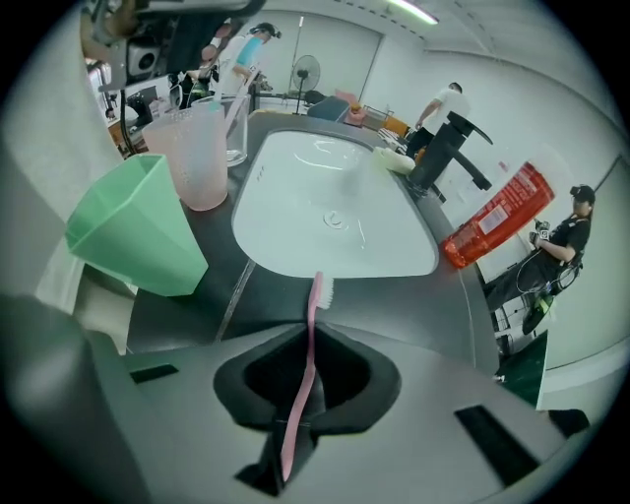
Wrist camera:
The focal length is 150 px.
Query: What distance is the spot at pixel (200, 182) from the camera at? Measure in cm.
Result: 11.8 cm
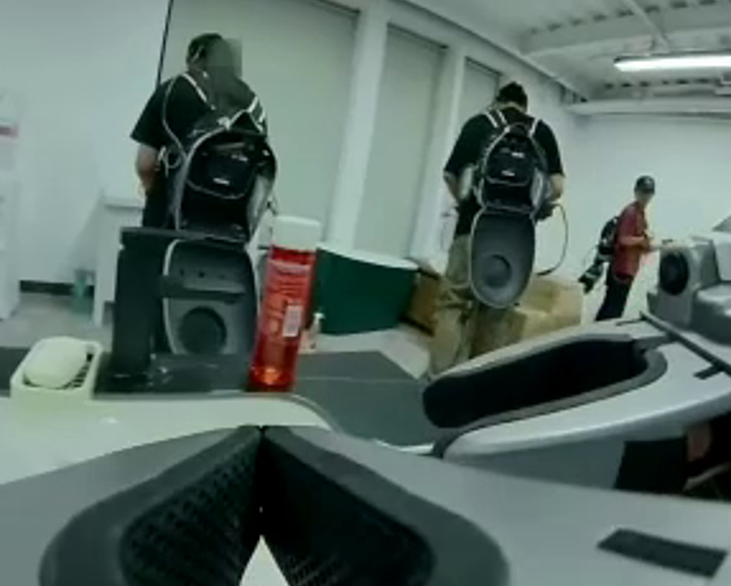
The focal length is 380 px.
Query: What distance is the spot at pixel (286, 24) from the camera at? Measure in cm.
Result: 254.2 cm
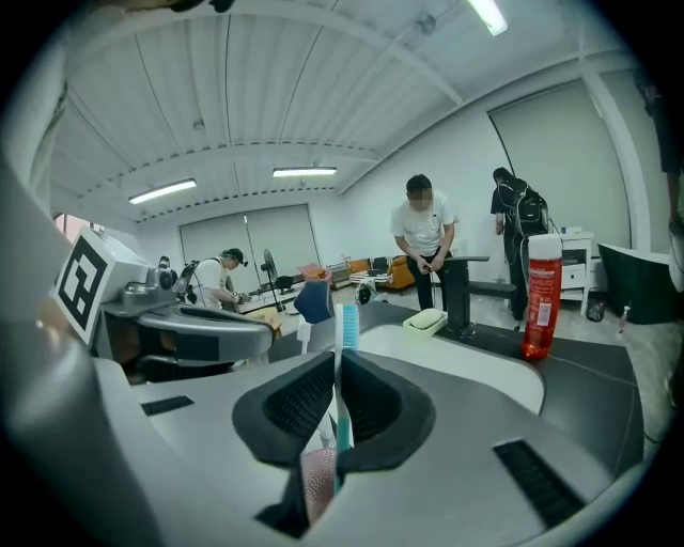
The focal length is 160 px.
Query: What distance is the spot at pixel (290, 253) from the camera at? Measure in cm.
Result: 419.8 cm
